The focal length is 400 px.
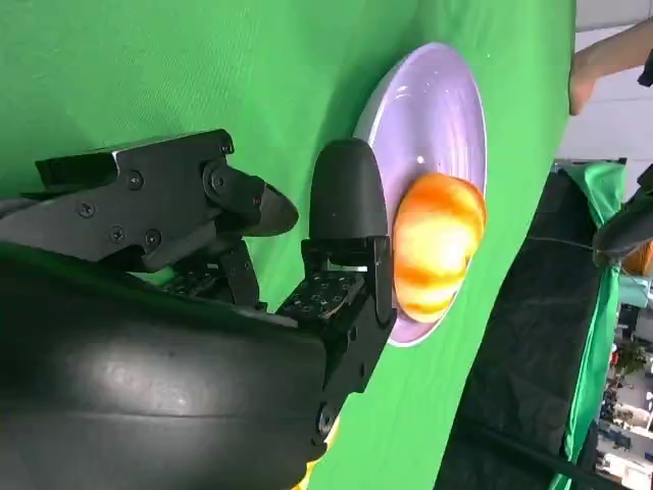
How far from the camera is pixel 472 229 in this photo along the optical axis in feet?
0.893

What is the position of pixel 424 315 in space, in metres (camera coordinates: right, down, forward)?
(0.073, 0.050, 0.298)

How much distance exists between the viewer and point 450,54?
27.1 cm

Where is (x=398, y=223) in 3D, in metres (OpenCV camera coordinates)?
(0.049, -0.018, 0.272)

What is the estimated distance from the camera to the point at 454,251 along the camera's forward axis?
26.8 cm

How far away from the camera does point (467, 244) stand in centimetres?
27.2

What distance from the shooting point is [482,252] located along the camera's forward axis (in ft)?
1.582

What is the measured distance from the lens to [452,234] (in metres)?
0.264

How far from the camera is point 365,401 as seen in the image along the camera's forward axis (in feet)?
1.090

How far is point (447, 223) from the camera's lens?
26.4cm

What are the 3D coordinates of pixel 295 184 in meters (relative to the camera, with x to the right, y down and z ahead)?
(-0.017, -0.035, 0.214)

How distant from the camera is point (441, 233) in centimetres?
26.4
